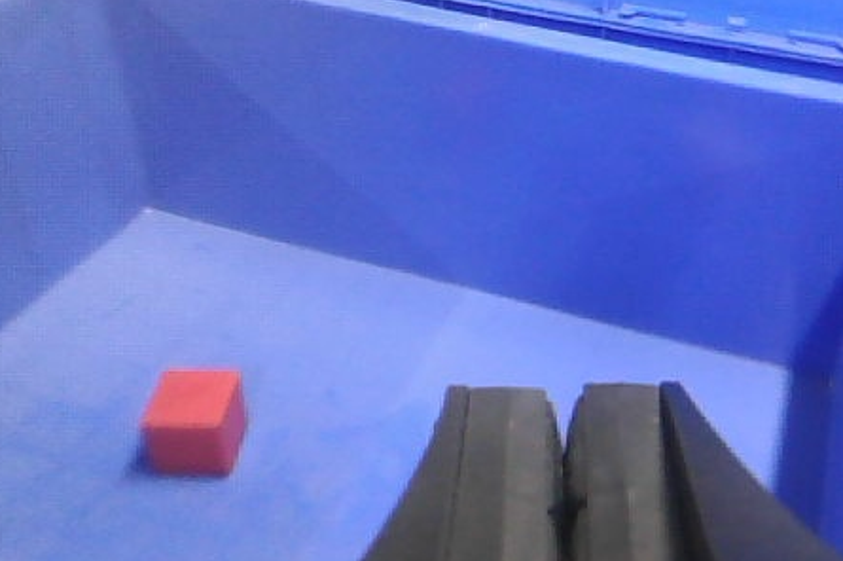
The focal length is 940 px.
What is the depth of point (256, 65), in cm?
52.0
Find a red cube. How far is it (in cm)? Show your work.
Pixel: (194, 423)
Opposite edges: (194, 370), (194, 474)
Size in the image = 474 - 370 = 104 px
True size ≈ 4.8 cm
Depth = focal length · true size / size in the image = 940 · 4.8 / 104 = 43.4 cm
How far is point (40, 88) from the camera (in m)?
0.504
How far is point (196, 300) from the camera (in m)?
0.539
